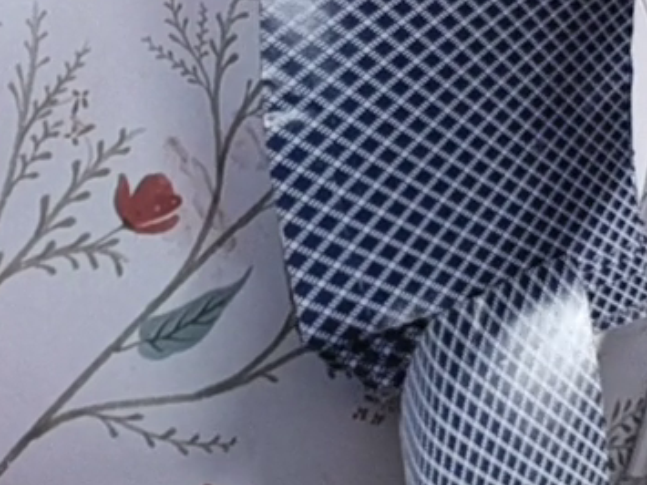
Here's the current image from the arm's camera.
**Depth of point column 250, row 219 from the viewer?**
109 mm

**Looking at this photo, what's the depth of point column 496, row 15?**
97 mm

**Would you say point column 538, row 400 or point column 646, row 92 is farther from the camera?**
point column 646, row 92

